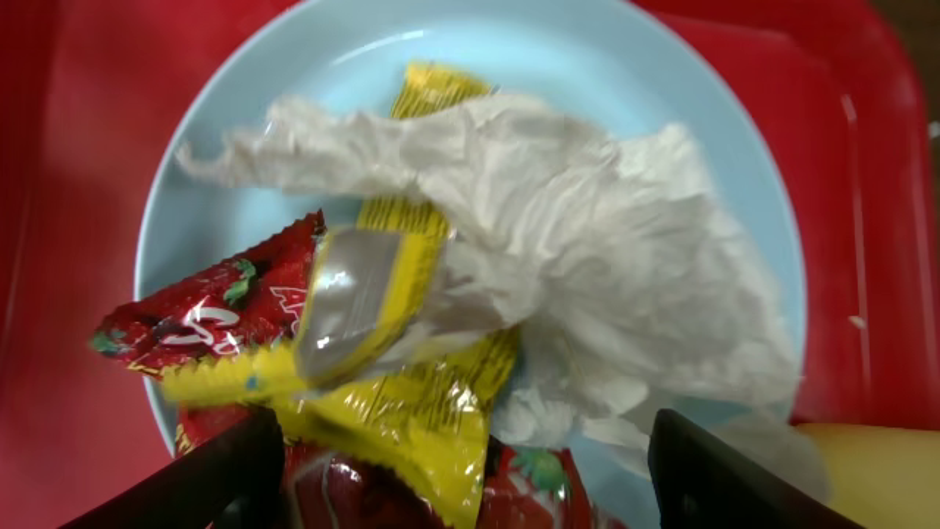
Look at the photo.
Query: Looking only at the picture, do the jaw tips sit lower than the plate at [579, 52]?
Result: yes
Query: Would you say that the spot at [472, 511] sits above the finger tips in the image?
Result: no
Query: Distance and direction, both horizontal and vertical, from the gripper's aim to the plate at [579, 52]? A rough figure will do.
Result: 35 millimeters to the right, 67 millimeters up
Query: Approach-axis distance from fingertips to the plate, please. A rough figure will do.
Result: roughly 95 millimeters
